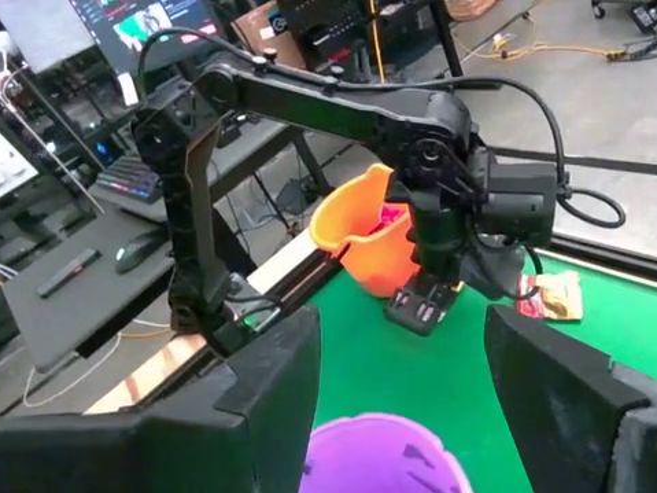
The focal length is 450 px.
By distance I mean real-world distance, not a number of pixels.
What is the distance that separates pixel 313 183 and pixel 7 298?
2.046 meters

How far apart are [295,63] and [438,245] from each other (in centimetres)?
220.1

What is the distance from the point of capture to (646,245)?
59.96 inches

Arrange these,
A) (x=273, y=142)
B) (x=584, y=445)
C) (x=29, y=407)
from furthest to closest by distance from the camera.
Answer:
(x=29, y=407) > (x=273, y=142) > (x=584, y=445)

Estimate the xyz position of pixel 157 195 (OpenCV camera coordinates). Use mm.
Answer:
(-367, -110, 998)

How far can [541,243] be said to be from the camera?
14.96 inches

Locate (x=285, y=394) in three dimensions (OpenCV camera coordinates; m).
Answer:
(-0.007, 0.024, 0.074)

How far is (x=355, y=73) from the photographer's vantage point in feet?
8.717

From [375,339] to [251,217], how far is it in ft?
8.285

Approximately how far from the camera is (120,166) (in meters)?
1.245

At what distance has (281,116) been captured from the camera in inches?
15.39

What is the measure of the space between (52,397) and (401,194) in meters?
2.819

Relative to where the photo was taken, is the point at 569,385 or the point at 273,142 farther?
the point at 273,142

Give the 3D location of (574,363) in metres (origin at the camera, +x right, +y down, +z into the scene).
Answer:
(0.041, 0.019, 0.071)

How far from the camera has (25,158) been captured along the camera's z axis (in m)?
2.769

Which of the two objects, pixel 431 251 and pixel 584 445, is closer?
pixel 584 445

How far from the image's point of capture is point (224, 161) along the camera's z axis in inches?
40.54

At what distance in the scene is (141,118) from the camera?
0.422 metres

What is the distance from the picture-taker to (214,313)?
0.636m

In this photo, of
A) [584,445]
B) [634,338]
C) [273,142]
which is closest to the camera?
[584,445]

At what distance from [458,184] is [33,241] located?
3.487 meters

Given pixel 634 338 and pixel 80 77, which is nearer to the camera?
pixel 634 338

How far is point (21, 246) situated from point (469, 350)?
3.390 metres
